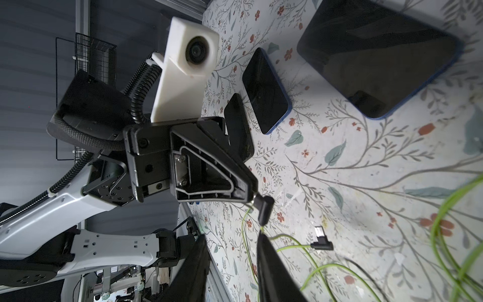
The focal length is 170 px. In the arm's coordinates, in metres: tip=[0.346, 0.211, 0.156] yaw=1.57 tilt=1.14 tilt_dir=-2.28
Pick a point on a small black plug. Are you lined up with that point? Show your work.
Small black plug: pixel (264, 209)
Going straight down, the gripper lands at: (361, 217)
Error right in the image: about 0.007 m (measured parallel to the ground, though from here the point appears left of the landing spot)
Error up in the image: about 0.018 m
Image right, in the arm's axes = (cos(yaw), sin(yaw)) = (cos(1.57), sin(1.57)) = (0.001, 1.000)
Image up, in the arm's axes = (-sin(yaw), cos(yaw)) = (-1.000, 0.001)
Move = error right * image right + error up * image up = 0.007 * (0.001, 1.000) + 0.018 * (-1.000, 0.001) = (-0.018, 0.007) m
Goal = tip + move = (0.346, 0.211) + (-0.018, 0.007) = (0.328, 0.218) m
Length of the move = sqrt((-0.018)^2 + 0.007^2) = 0.019 m
Lined up (within 0.02 m)? 0.019 < 0.02, so yes
